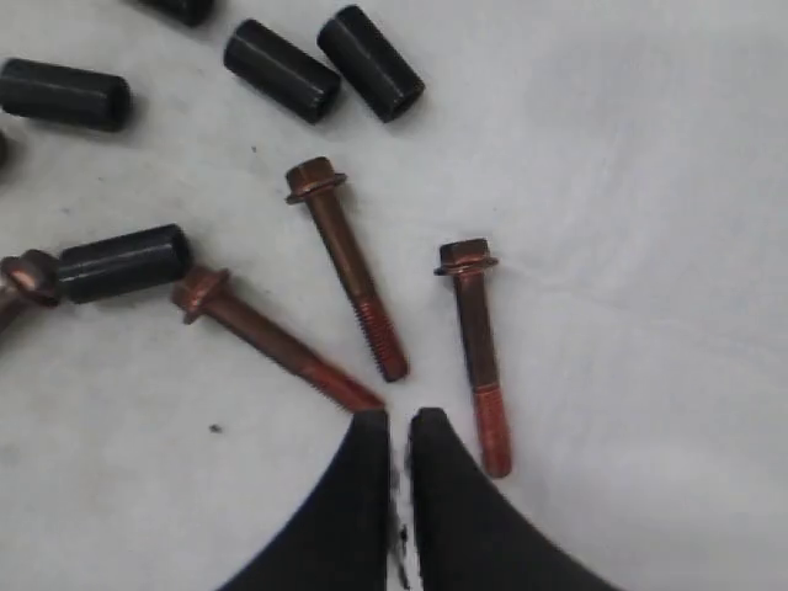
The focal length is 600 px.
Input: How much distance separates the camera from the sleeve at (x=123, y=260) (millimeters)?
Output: 179mm
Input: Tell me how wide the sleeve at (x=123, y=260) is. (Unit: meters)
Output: 0.017m
